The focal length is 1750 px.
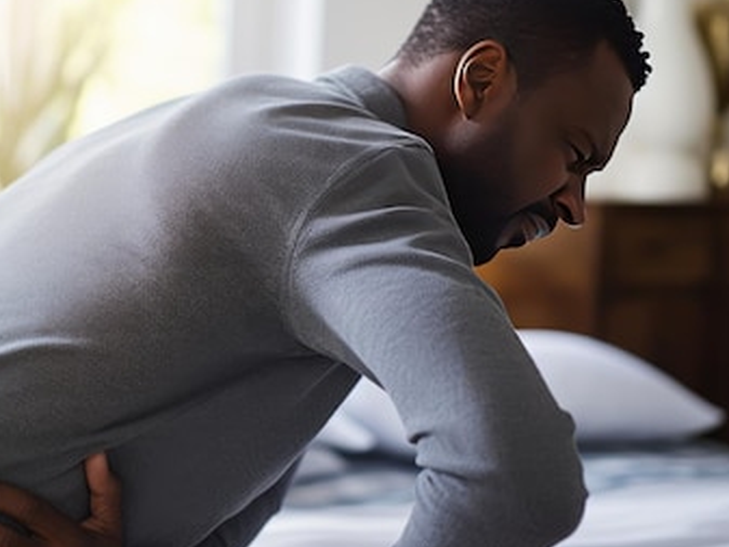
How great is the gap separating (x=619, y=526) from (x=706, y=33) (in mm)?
2141

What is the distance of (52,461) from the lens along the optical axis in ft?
3.97

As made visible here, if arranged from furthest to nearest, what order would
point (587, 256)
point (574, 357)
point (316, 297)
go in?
1. point (587, 256)
2. point (574, 357)
3. point (316, 297)

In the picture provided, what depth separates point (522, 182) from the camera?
1237 mm

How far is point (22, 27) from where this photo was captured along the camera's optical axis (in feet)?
12.7

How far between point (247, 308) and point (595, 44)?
31 cm

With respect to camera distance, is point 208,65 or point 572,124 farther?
point 208,65

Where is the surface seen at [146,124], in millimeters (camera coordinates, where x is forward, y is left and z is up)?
(1293, 163, 111)

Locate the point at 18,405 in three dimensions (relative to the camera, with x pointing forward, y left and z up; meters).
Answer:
(1.17, 0.23, -0.09)

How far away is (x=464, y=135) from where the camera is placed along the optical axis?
1.24 metres

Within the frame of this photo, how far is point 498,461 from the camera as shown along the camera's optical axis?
40.0 inches

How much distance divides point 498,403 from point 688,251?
305 centimetres

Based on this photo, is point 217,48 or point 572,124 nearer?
point 572,124

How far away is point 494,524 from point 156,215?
30 centimetres

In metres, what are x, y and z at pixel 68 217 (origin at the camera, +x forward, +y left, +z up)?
(1.22, 0.21, 0.04)

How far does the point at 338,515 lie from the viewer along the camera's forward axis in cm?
242

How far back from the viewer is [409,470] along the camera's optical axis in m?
2.85

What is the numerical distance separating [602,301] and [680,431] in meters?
0.75

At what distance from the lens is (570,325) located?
3.88 m

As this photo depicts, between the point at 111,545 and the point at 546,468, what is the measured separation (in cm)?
40

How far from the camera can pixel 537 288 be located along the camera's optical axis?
3956mm

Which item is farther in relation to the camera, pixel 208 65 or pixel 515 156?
pixel 208 65

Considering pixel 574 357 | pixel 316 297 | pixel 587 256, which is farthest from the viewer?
pixel 587 256
